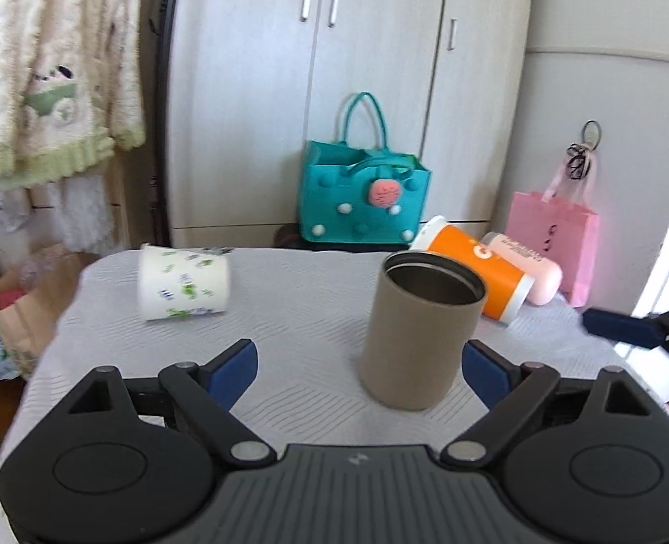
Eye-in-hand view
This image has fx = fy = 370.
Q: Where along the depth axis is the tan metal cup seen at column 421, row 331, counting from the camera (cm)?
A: 22.0 centimetres from the camera.
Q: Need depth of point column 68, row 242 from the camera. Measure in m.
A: The camera is 0.781 metres from point column 68, row 242.
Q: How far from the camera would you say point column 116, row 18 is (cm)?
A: Roughly 53.9 centimetres.
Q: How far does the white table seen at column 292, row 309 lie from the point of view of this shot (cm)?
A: The camera is 36.1 centimetres from the white table seen at column 292, row 309.
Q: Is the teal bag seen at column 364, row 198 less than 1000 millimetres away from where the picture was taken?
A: yes
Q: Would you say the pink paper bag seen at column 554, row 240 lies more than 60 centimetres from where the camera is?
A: yes
